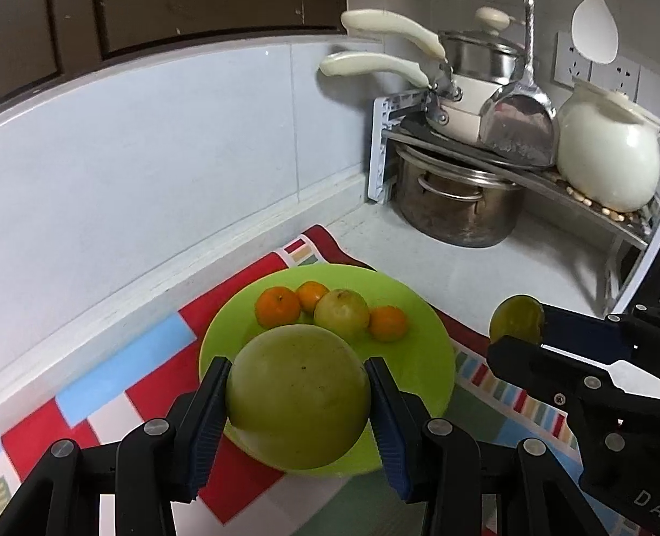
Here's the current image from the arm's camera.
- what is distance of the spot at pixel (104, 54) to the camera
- 8.0 inches
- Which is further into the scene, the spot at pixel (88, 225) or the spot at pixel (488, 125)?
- the spot at pixel (488, 125)
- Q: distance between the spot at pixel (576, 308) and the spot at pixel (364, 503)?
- 13.8 inches
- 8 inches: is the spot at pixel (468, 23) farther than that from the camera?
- yes
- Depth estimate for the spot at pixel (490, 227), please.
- 15.9 inches
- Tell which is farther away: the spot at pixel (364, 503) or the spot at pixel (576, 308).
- the spot at pixel (576, 308)
